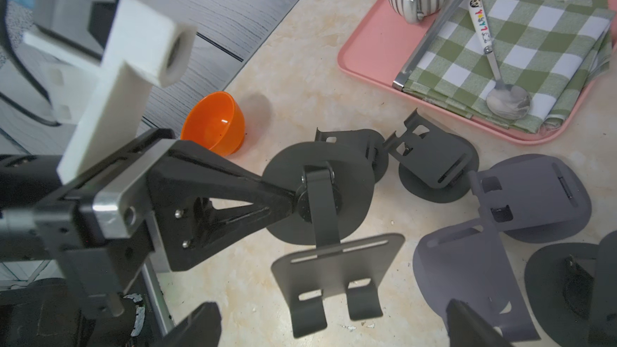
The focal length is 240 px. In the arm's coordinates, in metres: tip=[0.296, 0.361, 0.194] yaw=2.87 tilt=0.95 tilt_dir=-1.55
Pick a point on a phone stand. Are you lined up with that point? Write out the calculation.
Phone stand: at (337, 265)
Going straight down, the gripper lands at: (399, 296)
Gap right in the image ≈ -0.006 m
Gap up in the image ≈ 0.016 m
Image right, in the arm's axes = (cos(yaw), sin(yaw)) = (cos(2.87), sin(2.87)) = (-0.963, 0.268)
Image up, in the arm's axes = (-sin(yaw), cos(yaw)) = (-0.268, -0.963)
Move = gap right * image right + gap up * image up = -0.006 * (-0.963, 0.268) + 0.016 * (-0.268, -0.963) = (0.001, -0.017) m
Goal = tip + move = (0.296, 0.361) + (0.001, -0.017) = (0.297, 0.344) m
Length of the move = sqrt(0.001^2 + (-0.017)^2) = 0.017 m
Lined up (within 0.02 m)? 0.017 < 0.02, so yes
